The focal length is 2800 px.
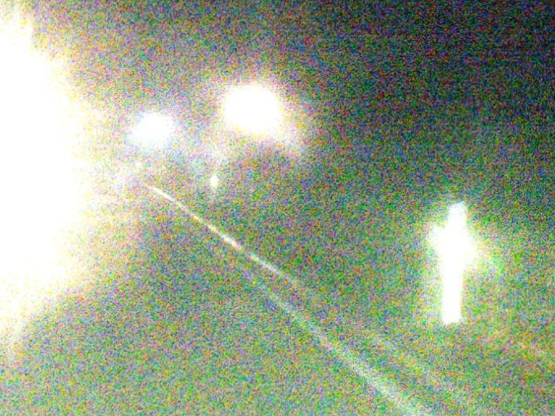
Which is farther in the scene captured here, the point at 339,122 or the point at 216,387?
the point at 339,122

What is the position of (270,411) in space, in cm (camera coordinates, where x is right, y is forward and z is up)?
(-4, 1597, -115)

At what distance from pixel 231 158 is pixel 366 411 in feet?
145

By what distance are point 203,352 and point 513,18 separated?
25.0m

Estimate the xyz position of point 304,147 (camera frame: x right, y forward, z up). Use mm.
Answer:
(575, 60318, 1298)

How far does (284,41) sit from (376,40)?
77.8 inches

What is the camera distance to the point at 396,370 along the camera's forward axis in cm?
1907

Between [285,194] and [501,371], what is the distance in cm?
4339

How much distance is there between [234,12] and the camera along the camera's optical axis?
60.3 metres

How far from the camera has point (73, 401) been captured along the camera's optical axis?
1663 cm

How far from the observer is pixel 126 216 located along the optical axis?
198 ft

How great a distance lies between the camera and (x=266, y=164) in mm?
60343

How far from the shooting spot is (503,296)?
21792 millimetres

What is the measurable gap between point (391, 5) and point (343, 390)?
42.9 m

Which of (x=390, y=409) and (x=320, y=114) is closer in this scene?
(x=390, y=409)

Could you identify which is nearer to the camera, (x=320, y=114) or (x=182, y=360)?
(x=182, y=360)

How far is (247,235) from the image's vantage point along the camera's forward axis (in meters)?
60.4

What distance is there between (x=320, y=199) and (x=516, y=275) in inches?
1525

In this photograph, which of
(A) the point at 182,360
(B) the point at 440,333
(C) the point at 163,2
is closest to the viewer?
(A) the point at 182,360

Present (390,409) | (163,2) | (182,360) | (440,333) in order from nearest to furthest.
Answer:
(390,409) → (182,360) → (440,333) → (163,2)

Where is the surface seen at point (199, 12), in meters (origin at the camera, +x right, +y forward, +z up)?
(-1.68, 60.26, 4.18)

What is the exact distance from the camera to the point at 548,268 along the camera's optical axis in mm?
19749

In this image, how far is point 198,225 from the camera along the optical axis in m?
60.2
